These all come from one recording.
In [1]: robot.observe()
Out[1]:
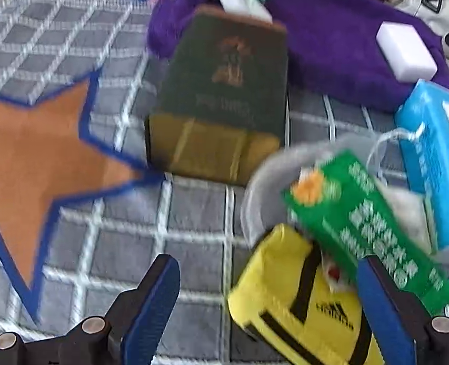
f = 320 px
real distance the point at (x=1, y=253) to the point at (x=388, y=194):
27 cm.
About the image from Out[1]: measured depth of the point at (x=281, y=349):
14 cm.
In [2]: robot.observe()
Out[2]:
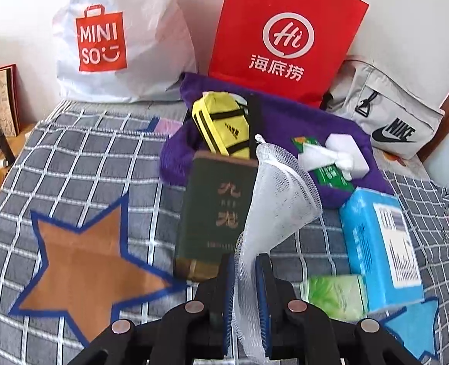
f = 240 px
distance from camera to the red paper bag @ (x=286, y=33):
32 cm.
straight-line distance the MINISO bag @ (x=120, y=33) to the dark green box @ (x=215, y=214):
26 cm.
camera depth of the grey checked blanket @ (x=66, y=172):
27 cm.
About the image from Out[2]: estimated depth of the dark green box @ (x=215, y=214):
20 cm.
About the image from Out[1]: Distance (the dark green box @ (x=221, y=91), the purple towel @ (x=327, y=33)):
24 cm.
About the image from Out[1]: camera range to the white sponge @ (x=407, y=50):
32 cm.
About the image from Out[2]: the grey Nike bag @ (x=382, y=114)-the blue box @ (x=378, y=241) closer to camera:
The blue box.
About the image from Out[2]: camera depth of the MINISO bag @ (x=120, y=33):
25 cm.
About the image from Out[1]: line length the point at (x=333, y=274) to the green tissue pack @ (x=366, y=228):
3 cm.
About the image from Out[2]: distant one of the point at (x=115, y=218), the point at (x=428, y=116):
The point at (x=428, y=116).
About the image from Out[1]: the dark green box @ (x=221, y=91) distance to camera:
18 cm.
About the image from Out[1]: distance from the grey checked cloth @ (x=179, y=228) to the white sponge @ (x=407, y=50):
33 cm.
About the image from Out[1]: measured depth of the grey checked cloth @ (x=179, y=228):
20 cm.
